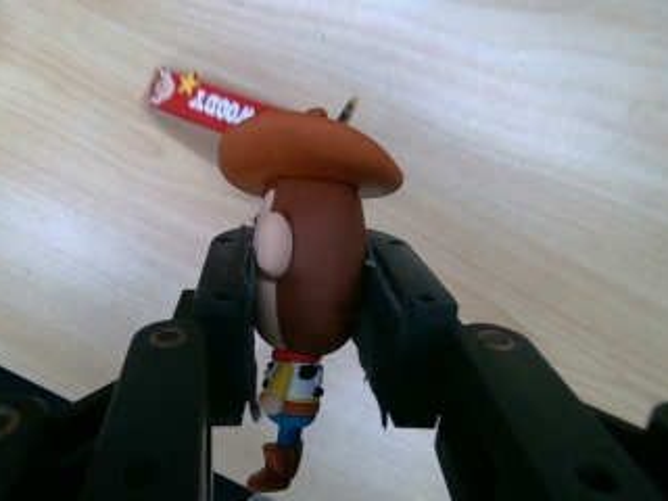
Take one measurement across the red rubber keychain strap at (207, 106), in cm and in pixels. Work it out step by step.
Actual span: about 1.8 cm
Edges: (201, 123), (215, 86)
Span in the image = sqrt((215 - 201)^2 + (123 - 86)^2) = 40 px
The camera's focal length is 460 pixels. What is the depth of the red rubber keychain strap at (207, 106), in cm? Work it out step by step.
Depth = focal length * actual span / span in the image = 460 * 1.8 / 40 = 20.7 cm
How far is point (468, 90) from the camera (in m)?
0.204
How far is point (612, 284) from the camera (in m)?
0.205
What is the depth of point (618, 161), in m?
0.201
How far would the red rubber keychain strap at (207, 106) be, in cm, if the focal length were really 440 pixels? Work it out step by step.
Depth = focal length * actual span / span in the image = 440 * 1.8 / 40 = 19.8 cm
